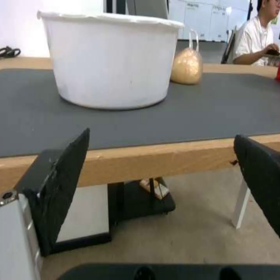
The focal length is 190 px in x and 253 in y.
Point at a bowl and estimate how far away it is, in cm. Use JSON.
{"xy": [109, 58], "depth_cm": 24.4}
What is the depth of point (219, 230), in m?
1.193
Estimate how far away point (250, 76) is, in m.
0.629
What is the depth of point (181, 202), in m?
1.367
